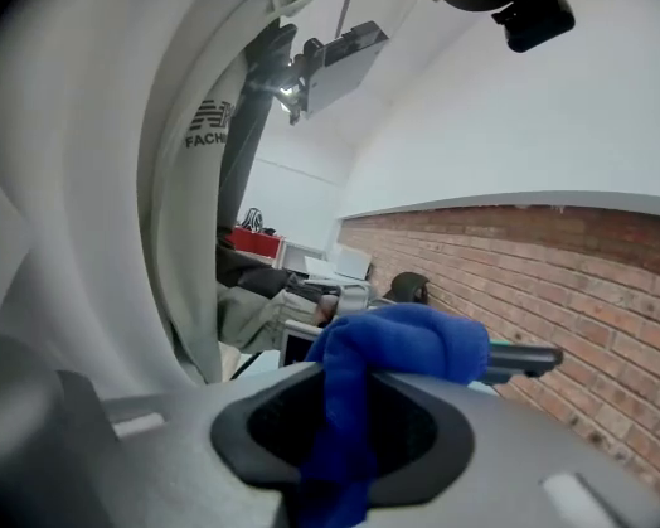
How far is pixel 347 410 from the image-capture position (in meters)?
0.086

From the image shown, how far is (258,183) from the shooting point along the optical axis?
3.814 meters

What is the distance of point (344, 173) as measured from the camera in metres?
3.791

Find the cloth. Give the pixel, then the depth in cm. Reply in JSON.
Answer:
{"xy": [403, 339], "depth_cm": 8.4}

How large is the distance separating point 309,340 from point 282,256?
146.20 inches

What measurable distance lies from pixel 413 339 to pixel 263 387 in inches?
2.83

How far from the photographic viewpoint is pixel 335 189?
3.858 metres

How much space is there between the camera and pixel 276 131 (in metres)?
3.653

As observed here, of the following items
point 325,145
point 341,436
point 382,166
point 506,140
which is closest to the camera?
point 341,436

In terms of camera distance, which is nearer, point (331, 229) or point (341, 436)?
point (341, 436)

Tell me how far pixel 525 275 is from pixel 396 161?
55.91 inches

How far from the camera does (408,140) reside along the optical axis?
1.358 m

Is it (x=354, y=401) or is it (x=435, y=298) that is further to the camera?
(x=435, y=298)

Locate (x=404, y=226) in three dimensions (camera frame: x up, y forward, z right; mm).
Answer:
(304, 1428, 589)

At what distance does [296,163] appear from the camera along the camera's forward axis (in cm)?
377.3

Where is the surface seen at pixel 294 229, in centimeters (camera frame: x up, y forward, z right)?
(70.4, 392.1, -74.6)

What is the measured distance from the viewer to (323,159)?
375.9 cm

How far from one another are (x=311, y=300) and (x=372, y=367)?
0.365 ft
